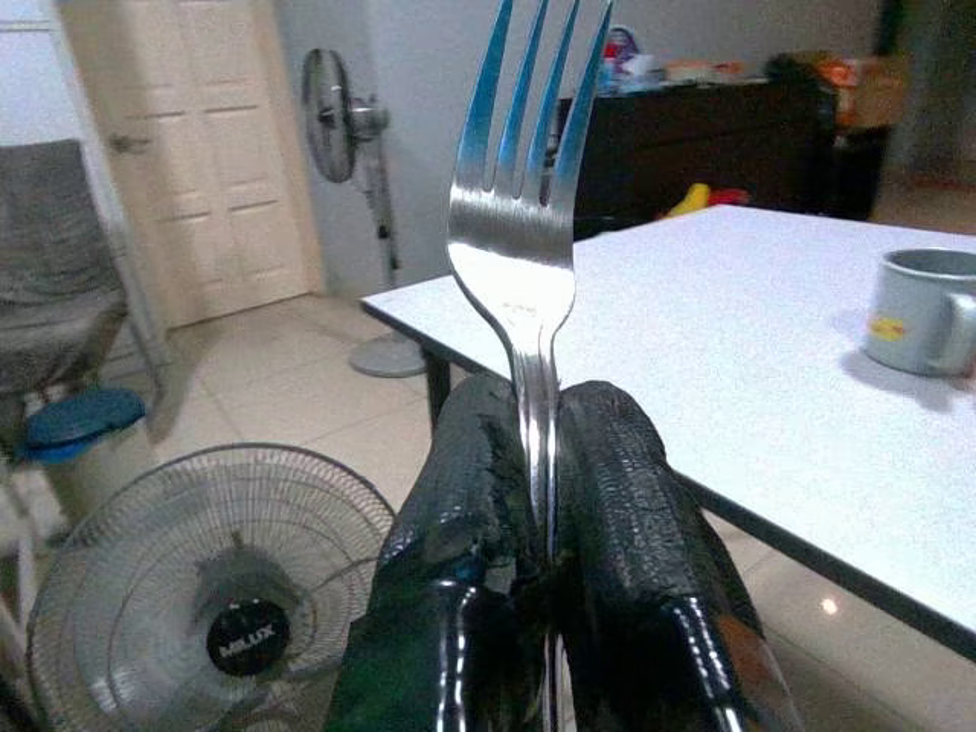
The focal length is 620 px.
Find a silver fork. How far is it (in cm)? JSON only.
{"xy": [510, 232], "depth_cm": 11.3}
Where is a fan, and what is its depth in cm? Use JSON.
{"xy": [246, 644], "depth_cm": 68.5}
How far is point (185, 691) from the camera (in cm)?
66.4
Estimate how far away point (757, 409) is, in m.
0.443
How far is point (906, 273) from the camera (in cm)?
45.0
